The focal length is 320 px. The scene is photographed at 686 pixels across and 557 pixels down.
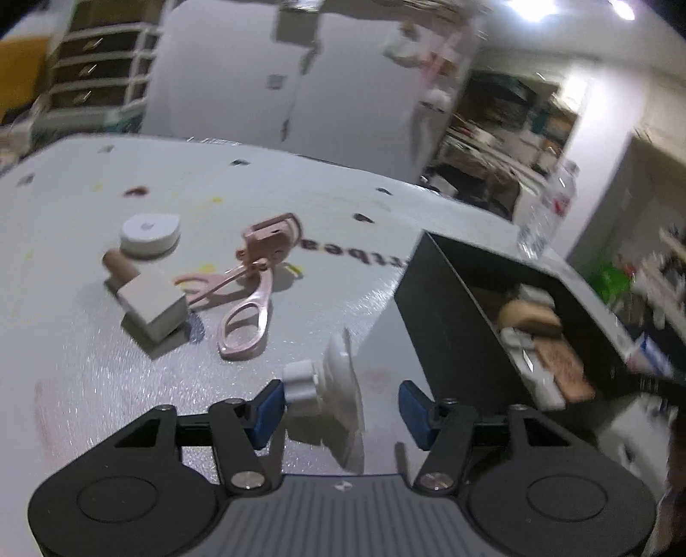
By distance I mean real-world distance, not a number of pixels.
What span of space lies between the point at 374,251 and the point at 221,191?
0.655 feet

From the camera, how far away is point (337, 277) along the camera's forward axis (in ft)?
0.930

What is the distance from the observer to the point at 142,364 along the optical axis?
156mm

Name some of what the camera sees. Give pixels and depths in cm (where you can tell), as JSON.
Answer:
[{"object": "wooden handle", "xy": [121, 266], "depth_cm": 17.9}, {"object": "white suction-cup knob", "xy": [326, 386]}, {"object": "white round disc", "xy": [149, 234], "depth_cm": 22.1}, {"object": "counter", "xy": [86, 364], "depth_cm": 13.9}, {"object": "pink eyelash curler", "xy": [263, 288], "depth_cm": 21.4}]

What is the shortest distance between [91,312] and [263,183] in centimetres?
30.6

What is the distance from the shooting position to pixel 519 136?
2.394 meters

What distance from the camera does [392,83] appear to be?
936 millimetres

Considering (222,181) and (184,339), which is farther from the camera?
(222,181)

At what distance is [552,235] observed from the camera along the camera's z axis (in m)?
0.552

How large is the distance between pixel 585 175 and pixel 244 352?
208.5 centimetres

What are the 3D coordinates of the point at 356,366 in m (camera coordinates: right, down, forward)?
(0.009, 0.035, 0.210)

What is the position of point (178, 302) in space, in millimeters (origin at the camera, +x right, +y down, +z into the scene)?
(-95, -6, 169)

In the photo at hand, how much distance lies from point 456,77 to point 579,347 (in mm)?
1152

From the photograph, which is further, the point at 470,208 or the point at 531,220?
the point at 470,208

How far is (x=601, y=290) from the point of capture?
150.7cm

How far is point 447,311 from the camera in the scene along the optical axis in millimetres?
207

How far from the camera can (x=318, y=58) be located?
2.770 ft

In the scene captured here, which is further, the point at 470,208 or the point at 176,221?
the point at 470,208
